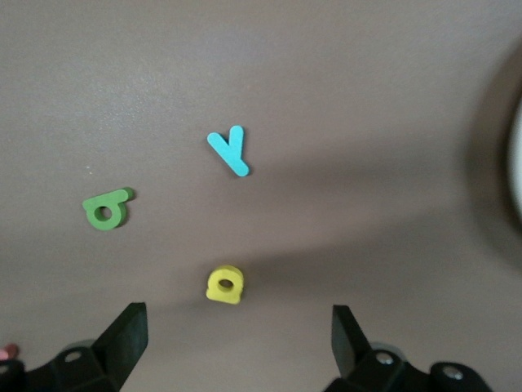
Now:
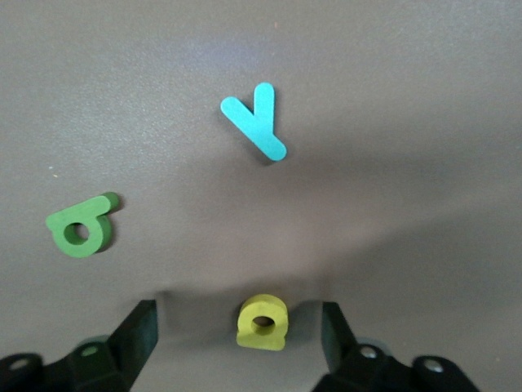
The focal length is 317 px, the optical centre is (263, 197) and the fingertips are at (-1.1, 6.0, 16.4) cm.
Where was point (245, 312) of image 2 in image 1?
[213, 276]
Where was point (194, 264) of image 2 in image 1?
[181, 240]
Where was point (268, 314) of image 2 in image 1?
[229, 278]
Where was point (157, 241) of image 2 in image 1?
[157, 223]
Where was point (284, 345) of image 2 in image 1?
[239, 301]
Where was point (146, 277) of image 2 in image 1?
[148, 247]
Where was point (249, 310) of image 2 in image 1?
[216, 275]
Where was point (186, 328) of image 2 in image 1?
[171, 285]
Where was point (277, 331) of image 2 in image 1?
[235, 291]
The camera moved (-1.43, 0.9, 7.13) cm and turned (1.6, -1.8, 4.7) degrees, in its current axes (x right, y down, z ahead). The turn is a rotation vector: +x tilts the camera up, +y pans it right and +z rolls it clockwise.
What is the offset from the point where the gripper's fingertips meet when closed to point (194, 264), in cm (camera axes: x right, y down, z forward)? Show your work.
Match in image 1: (181, 240)
Lens distortion: small
With the camera's turn undone = (181, 240) rotated by (-1.6, 1.8, -4.7) degrees = (195, 255)
Disparity in y = 255 - 264 = -9 px, too small to triangulate
Depth by eye ≈ 15.3 cm
Right of the camera = (x - centre x) * depth / focal length = (194 - 263) * 15.3 / 317 = -3.3 cm
Down from the camera = (y - centre y) * depth / focal length = (264 - 197) * 15.3 / 317 = 3.2 cm
From the fingertips = (right, down, depth) - fingertips = (-3.3, 3.2, 15.3) - (-1.1, 6.0, 16.4) = (-2.2, -2.8, -1.1) cm
Would the fingertips close on that exact spot? no
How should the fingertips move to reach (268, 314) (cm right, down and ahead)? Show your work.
Match in image 1: (229, 278)
Lens distortion: small
With the camera's turn undone = (229, 278) rotated by (-1.6, 1.8, -4.7) degrees = (246, 289)
Disparity in y = 289 - 314 = -25 px
Pixels from centre = 289 - 197 = 92 px
Depth = (focal length * move down - pixels from centre * move ahead) / disparity = (317 * 0.9 - 92 * 7.13) / (-25) = (285.3 - 655.96) / (-25) = -370.66 / (-25) = 14.8 cm
Right of the camera = (x - centre x) * depth / focal length = (268 - 263) * 14.8 / 317 = 0.2 cm
Down from the camera = (y - centre y) * depth / focal length = (314 - 197) * 14.8 / 317 = 5.5 cm
From the fingertips = (right, down, depth) - fingertips = (0.2, 5.5, 14.8) - (-1.1, 6.0, 16.4) = (1.3, -0.5, -1.6) cm
Would the fingertips close on that exact spot? yes
